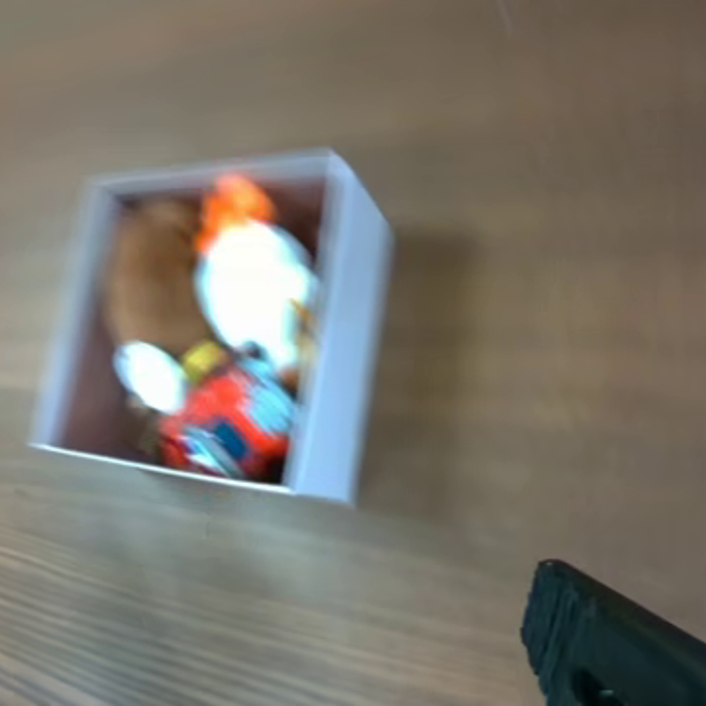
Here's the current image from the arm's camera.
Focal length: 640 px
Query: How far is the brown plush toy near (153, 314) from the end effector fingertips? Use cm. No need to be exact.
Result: approx. 33 cm
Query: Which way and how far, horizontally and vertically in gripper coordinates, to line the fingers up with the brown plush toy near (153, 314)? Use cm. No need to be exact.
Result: left by 7 cm; down by 8 cm
